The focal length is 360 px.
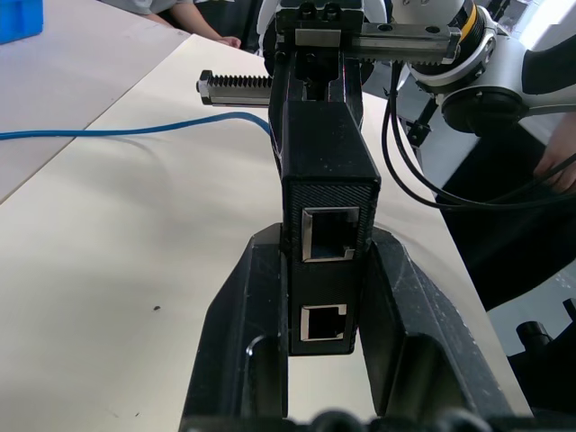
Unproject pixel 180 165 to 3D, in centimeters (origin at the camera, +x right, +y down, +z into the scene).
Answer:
(-9.9, -4.8, 32.5)

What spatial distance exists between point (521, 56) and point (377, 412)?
318mm

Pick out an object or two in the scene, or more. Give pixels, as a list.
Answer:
- blue cord (136,130)

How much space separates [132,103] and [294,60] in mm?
310

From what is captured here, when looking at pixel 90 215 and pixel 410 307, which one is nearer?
pixel 410 307

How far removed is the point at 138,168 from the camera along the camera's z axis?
1.001 ft

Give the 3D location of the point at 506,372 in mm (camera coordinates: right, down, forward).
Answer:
(165, 118, 265)

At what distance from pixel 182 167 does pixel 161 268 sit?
119 mm

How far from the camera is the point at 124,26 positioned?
1.839 ft

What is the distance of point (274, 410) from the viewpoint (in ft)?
0.216

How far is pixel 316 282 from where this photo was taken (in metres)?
0.080

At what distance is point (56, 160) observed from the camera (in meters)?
0.283

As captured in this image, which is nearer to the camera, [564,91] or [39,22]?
[564,91]

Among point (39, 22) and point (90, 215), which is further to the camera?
point (39, 22)

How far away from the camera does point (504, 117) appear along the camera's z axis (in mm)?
293

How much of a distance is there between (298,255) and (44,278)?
19.5 centimetres

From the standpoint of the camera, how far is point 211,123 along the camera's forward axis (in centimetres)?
39.6

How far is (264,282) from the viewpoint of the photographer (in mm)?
68
